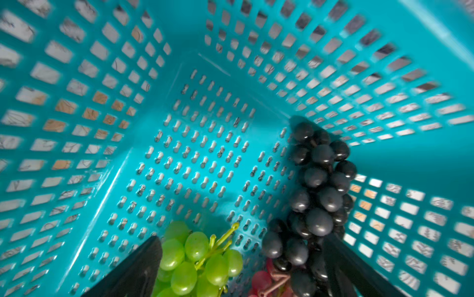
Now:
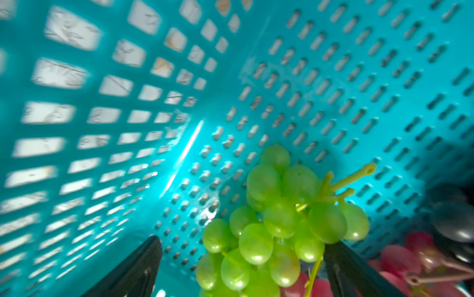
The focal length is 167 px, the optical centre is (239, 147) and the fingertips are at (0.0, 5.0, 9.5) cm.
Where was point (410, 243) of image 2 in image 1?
[266, 266]
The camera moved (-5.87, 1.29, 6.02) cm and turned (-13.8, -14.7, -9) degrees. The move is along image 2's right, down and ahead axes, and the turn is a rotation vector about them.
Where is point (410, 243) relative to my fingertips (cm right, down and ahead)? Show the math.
Same point in image 1: (266, 266)
Lens distortion: small
With the camera's turn undone = (266, 266) rotated by (13.8, 14.7, 9) degrees = (291, 224)
Disparity in x = 291 − 410 = -119 px
Pixels from centre = 291 − 239 = 52 px
Depth = (focal length × move right − pixels from centre × move ahead) ÷ disparity = (167 × (-5.87) − 52 × 6.02) ÷ (-119) = (-980.29 − 313.04) ÷ (-119) = -1293.33 ÷ (-119) = 10.9 cm
Right of the camera ≈ 11.3 cm
Down from the camera ≈ 5.9 cm
From the fingertips = (right, down, depth) − fingertips = (11.3, 5.9, 10.9) − (0.0, 5.0, 9.5) = (11.3, 0.9, 1.4) cm
Between the fingers? no
